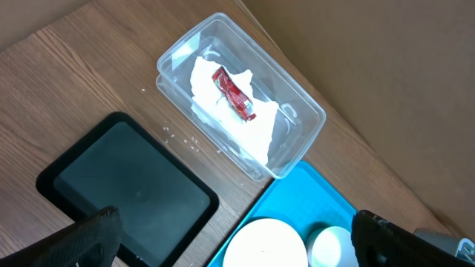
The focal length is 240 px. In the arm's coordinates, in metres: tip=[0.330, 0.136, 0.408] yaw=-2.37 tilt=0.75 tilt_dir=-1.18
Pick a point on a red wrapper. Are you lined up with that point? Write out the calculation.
Red wrapper: at (240, 101)
Going straight down, the gripper lands at: (169, 194)
Offset right in the picture ≈ 0.133 m
Offset up in the picture ≈ 0.201 m
Picture right, in the arm's axes = (cos(yaw), sin(yaw)) = (cos(-2.37), sin(-2.37)) = (-0.717, -0.697)
Picture up, in the arm's axes = (-sin(yaw), cos(yaw)) = (0.697, -0.717)
Move = offset right × picture right + offset up × picture up = 0.133 × (-0.717, -0.697) + 0.201 × (0.697, -0.717) = (0.045, -0.237) m
New position = tip + move = (0.330, 0.136) + (0.045, -0.237) = (0.375, -0.101) m
Length of the move = √(0.045² + (-0.237)²) = 0.241 m
Lined up (within 0.02 m)? 0.241 ≥ 0.02, so no
